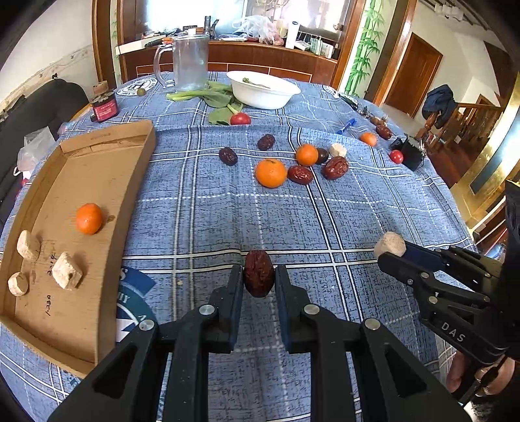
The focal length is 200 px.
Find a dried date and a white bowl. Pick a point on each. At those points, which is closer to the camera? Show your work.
Dried date: at (259, 273), depth ≈ 11.4 cm
White bowl: at (263, 89), depth ≈ 29.2 cm
Compare the depths: 11.4 < 29.2
Answer: dried date
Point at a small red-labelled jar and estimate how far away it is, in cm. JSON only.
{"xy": [104, 105], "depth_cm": 26.8}
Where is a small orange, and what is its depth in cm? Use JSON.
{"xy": [88, 218], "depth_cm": 14.5}
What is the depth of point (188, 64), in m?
0.305
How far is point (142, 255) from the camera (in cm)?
16.3
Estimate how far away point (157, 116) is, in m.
0.298
